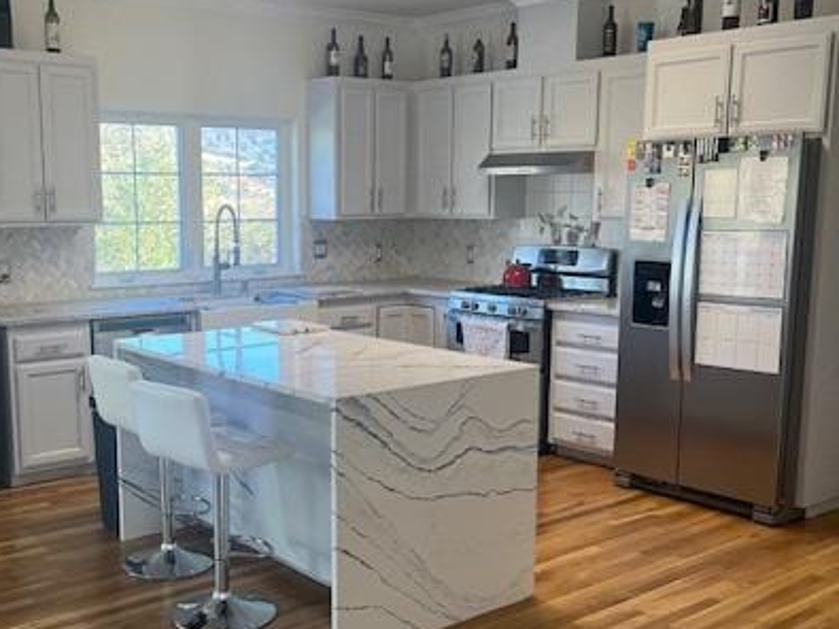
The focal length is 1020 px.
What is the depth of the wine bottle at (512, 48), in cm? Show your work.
Edges: (513, 21), (511, 69)
True span ≈ 31.9 cm
Span in the image = √((513 − 511)² + (69 − 21)²) = 48 px
Depth = focal length × true span / span in the image = 1020 × 31.9 / 48 = 677.9 cm
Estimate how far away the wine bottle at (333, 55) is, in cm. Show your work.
Edges: (333, 27), (331, 76)
True span ≈ 33.9 cm
Span in the image = √((333 − 331)² + (76 − 27)²) = 49 px
Depth = focal length × true span / span in the image = 1020 × 33.9 / 49 = 705.7 cm
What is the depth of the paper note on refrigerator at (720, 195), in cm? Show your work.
Edges: (719, 163), (719, 219)
True span ≈ 26.8 cm
Span in the image = 219 − 163 = 56 px
Depth = focal length × true span / span in the image = 1020 × 26.8 / 56 = 488.1 cm
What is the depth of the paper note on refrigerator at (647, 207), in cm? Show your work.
Edges: (653, 180), (651, 242)
True span ≈ 31.1 cm
Span in the image = √((653 − 651)² + (242 − 180)²) = 62 px
Depth = focal length × true span / span in the image = 1020 × 31.1 / 62 = 511.6 cm
